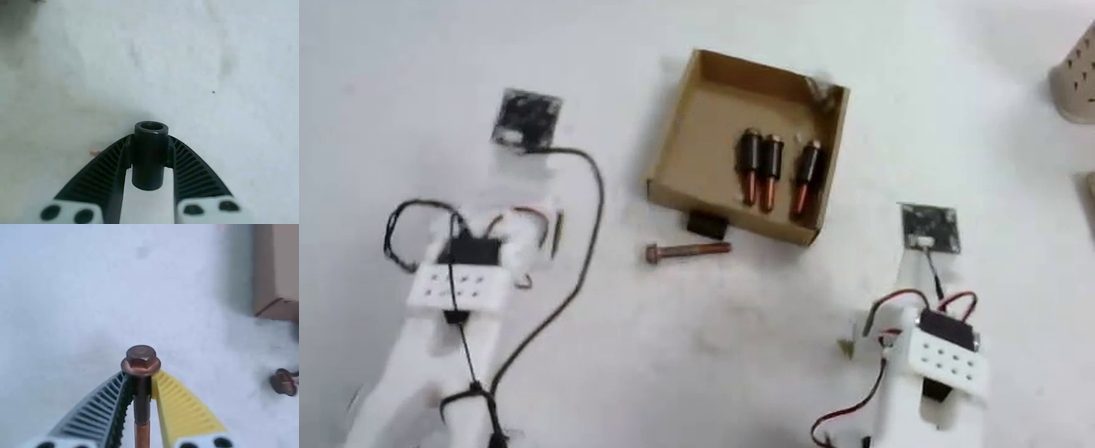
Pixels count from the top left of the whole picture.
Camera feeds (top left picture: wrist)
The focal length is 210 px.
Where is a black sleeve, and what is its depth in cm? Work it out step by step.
Pixel: (149, 156)
Edges: (149, 190), (153, 121)
Apparent size = √((153 - 149)² + (190 - 121)²) = 69 px
True size ≈ 4.2 cm
Distance = focal length · true size / apparent size = 210 · 4.2 / 69 = 12.8 cm
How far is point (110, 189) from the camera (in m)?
0.088
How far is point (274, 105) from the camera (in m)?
0.152
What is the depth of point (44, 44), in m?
0.130
